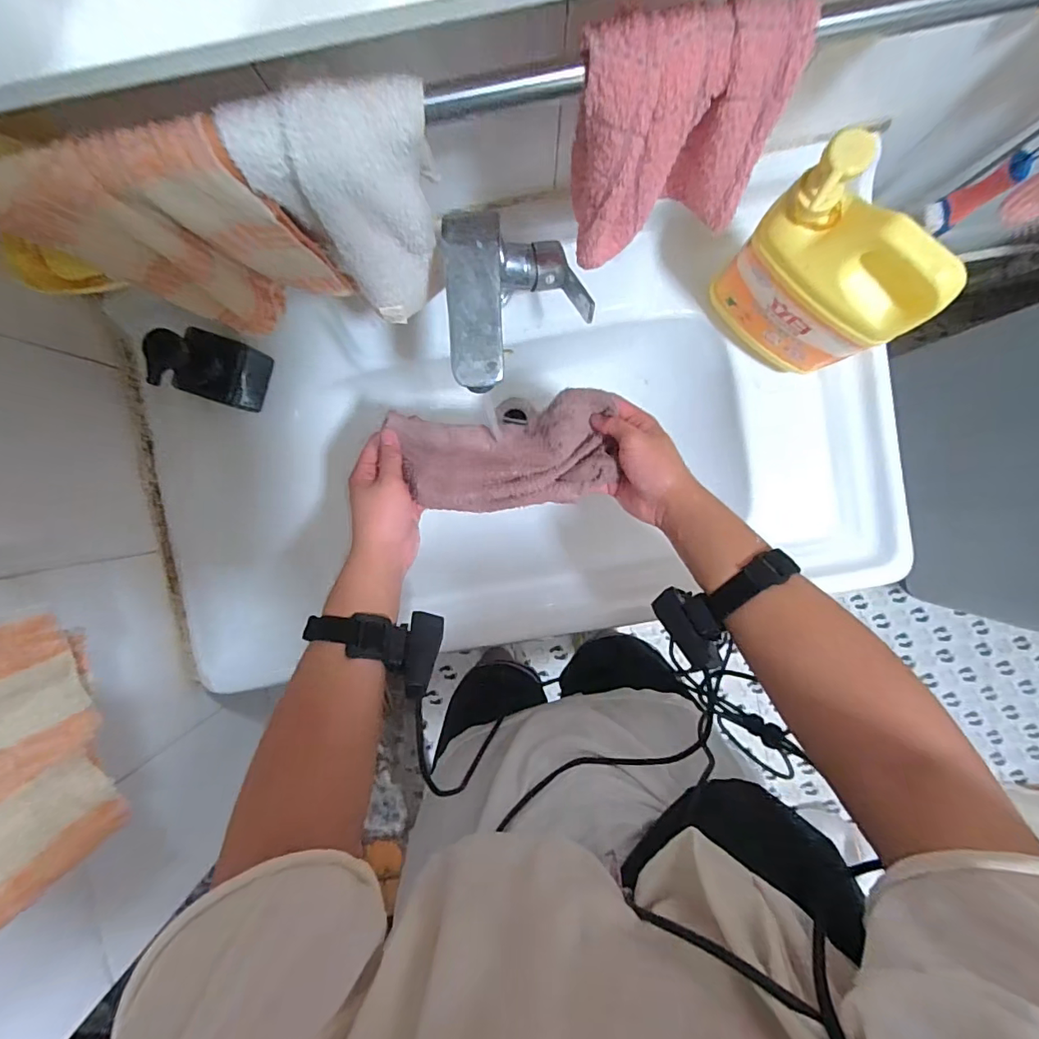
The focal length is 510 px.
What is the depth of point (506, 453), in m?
0.476
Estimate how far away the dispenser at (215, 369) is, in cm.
52.8
